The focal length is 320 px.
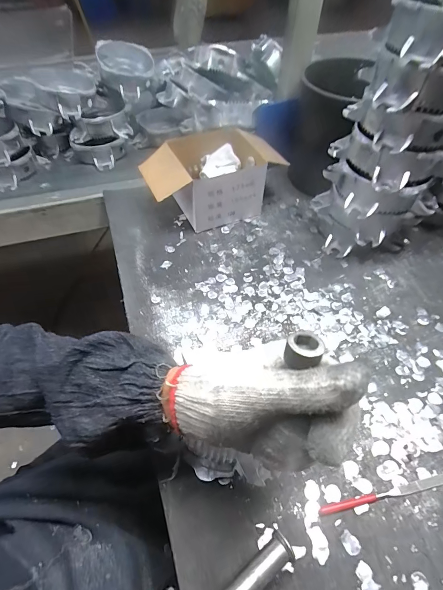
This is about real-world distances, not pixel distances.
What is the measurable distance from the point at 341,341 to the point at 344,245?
7.54 inches

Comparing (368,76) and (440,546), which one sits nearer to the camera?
(440,546)

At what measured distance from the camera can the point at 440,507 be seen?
1.007ft

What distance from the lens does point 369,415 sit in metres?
0.363

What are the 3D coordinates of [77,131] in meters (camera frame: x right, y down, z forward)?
(-0.338, -0.381, 0.767)

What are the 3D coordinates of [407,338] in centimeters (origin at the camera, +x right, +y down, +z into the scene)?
(25.5, 6.0, 43.6)

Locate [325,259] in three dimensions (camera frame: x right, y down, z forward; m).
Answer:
(0.172, -0.057, 0.536)

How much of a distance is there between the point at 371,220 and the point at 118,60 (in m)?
0.771

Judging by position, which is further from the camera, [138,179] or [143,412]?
[138,179]

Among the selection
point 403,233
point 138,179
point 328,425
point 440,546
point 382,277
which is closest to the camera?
point 328,425

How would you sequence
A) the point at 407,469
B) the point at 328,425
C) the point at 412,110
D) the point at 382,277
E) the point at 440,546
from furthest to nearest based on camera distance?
the point at 382,277, the point at 412,110, the point at 407,469, the point at 440,546, the point at 328,425

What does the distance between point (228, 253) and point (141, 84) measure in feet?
1.792

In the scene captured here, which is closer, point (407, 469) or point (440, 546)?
point (440, 546)

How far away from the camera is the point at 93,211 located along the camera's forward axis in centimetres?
67.4

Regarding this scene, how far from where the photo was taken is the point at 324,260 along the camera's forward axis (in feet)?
1.749

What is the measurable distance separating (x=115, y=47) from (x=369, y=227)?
2.579 ft

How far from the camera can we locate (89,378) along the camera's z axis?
26.8 cm

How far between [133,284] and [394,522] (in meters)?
0.436

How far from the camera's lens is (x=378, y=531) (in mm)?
294

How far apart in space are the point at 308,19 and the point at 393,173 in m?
0.333

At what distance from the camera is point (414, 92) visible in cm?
36.8

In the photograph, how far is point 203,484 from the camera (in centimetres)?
31.4

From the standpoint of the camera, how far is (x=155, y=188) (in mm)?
528
